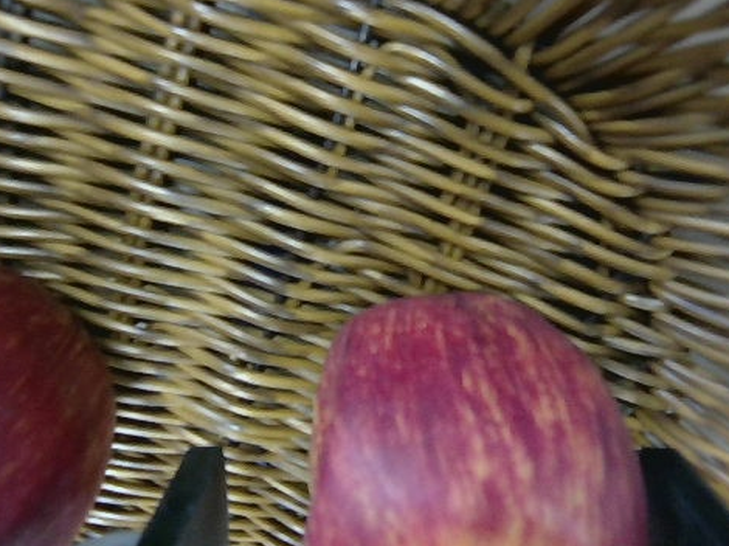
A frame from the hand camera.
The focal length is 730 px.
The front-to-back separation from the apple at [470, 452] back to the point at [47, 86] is 3.1 cm.
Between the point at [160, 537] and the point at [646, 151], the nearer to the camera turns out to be the point at [160, 537].
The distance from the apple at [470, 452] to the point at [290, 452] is 8.5 cm.
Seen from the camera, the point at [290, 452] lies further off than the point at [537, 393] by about 6.8 cm.
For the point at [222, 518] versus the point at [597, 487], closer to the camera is the point at [597, 487].
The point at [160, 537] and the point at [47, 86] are 8.9 cm apart.
